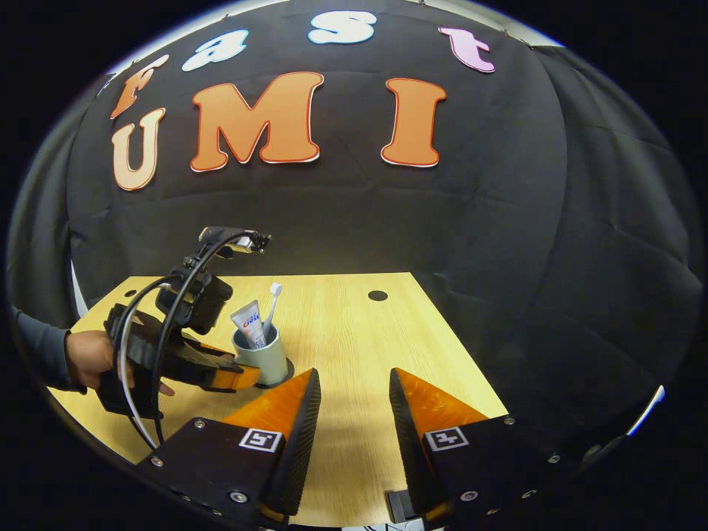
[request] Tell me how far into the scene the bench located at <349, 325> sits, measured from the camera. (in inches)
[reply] around 19.6 in
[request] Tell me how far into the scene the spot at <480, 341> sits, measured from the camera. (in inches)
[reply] around 29.0 in
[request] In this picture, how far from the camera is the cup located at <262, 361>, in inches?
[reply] around 11.4 in
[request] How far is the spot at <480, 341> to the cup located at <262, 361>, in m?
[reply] around 0.758 m
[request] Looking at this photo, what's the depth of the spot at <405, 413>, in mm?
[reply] around 92 mm
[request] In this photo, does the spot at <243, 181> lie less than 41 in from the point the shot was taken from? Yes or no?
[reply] yes
